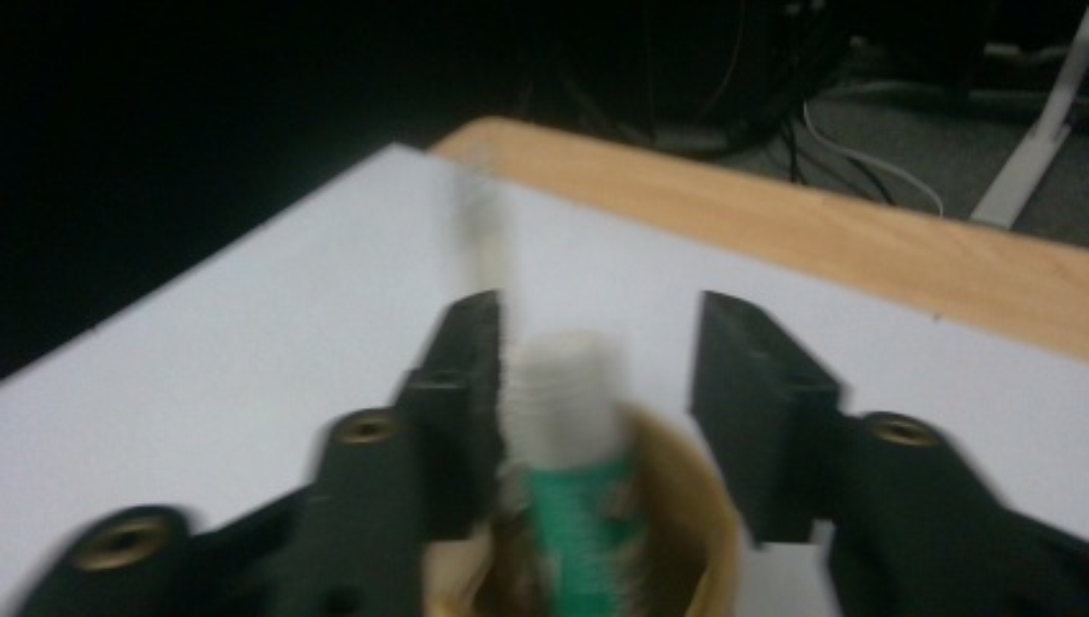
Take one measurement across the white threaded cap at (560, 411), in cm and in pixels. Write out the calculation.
Real size ~ 3.0 cm
Edges: (544, 337), (573, 467)
Apparent size = sqrt((573 - 544)**2 + (467 - 337)**2) = 133 px
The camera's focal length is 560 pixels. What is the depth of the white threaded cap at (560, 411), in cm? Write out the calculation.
Distance = focal length * real size / apparent size = 560 * 3.0 / 133 = 12.6 cm
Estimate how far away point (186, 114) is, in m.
0.70
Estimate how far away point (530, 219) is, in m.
0.35
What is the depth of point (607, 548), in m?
0.12
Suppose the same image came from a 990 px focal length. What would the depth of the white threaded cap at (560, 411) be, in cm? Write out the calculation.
Distance = focal length * real size / apparent size = 990 * 3.0 / 133 = 22.3 cm
